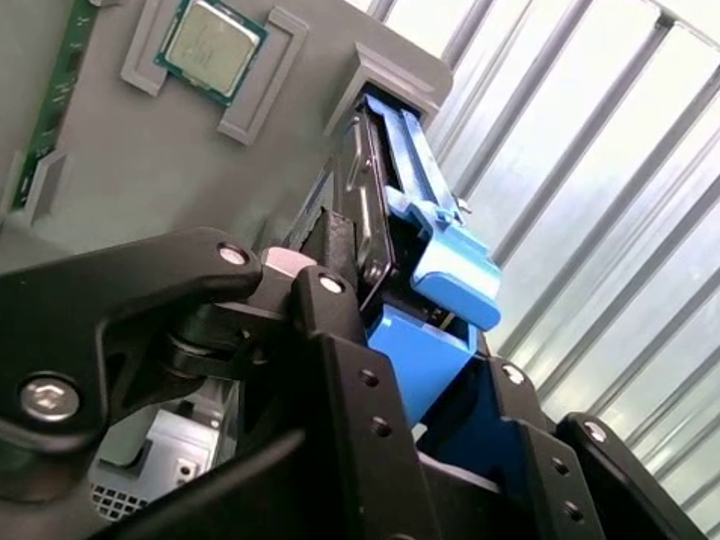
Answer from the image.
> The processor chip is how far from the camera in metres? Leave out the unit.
0.257
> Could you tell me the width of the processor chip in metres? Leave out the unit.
0.036
